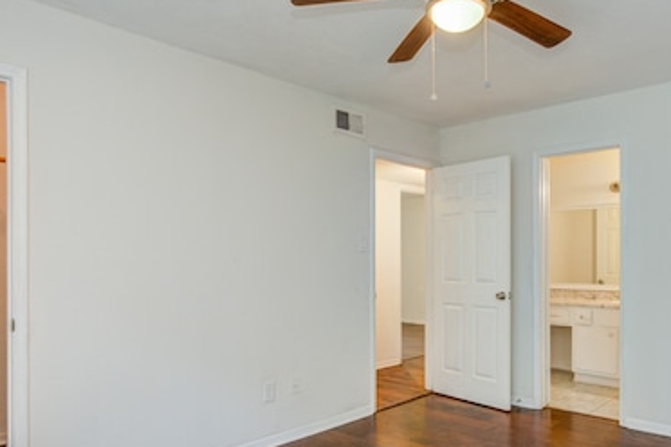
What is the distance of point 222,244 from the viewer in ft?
10.7

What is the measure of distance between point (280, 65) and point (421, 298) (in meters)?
6.20

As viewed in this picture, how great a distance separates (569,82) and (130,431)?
3.46 meters

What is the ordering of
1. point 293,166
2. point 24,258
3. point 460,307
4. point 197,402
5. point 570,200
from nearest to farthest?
1. point 24,258
2. point 197,402
3. point 293,166
4. point 460,307
5. point 570,200

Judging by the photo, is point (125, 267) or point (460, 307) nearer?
point (125, 267)

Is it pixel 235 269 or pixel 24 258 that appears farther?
pixel 235 269

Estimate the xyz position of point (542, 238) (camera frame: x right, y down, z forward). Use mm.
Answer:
(1686, 130, 4126)

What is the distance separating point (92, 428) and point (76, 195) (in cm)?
118

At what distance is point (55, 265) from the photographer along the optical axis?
2.66 metres

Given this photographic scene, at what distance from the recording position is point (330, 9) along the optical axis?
2.63 metres

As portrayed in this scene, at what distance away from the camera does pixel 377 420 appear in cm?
391

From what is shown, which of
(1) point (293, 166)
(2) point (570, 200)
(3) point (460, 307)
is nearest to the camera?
(1) point (293, 166)

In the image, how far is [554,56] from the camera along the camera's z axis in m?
3.10

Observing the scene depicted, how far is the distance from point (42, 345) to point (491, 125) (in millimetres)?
3634

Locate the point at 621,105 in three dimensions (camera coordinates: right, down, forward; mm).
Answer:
(2090, -853, 3726)

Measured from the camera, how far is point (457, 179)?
4.59m

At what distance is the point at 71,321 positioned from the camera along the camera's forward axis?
8.82 ft

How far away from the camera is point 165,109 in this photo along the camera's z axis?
3.09 metres

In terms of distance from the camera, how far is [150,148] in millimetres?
3009

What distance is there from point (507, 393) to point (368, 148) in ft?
7.45

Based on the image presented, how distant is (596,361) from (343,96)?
3342 mm

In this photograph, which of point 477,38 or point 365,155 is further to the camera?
point 365,155

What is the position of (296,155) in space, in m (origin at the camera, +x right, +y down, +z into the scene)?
(-0.25, -0.46, 3.72)
